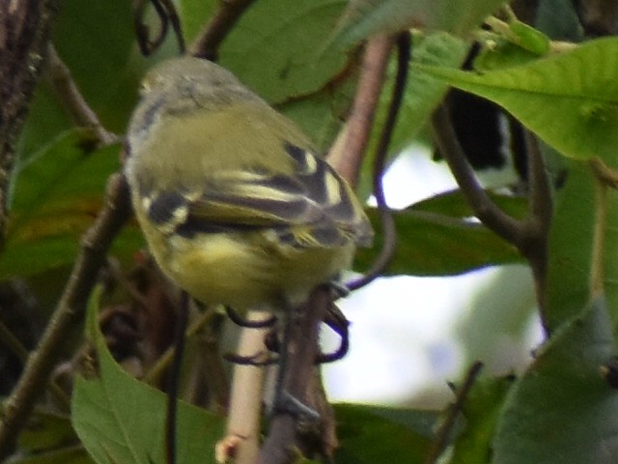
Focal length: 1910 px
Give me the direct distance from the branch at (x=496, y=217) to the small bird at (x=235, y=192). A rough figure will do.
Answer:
0.07 metres
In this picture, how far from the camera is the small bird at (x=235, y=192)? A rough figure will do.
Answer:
0.45 metres
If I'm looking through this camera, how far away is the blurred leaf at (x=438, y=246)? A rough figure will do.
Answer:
0.51 metres
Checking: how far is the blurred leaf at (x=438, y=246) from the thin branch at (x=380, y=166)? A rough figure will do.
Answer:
0.09 metres
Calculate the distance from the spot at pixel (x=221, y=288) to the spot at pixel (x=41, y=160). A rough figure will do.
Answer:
0.07 metres
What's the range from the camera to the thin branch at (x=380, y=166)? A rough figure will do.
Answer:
0.42 metres
